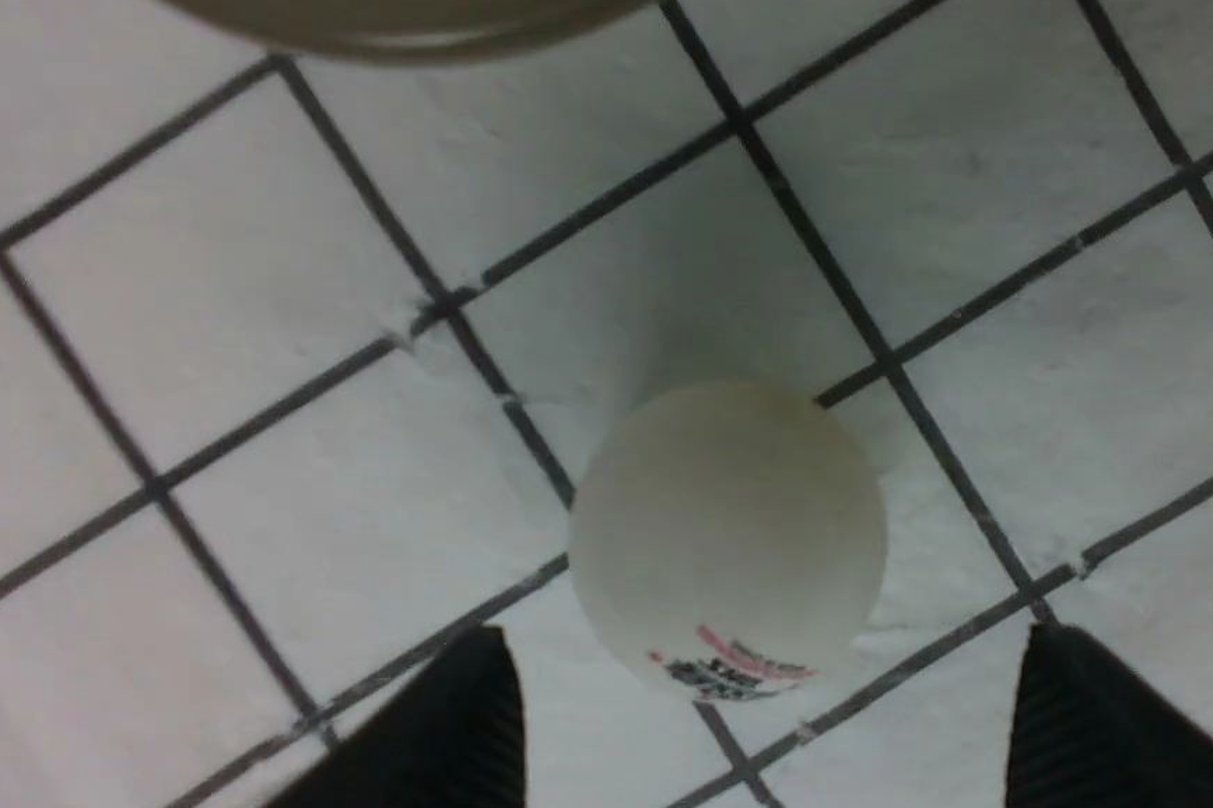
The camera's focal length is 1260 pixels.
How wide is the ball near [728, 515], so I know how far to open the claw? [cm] Probably around 3.9 centimeters.
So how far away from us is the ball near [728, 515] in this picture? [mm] The depth is 147 millimeters.
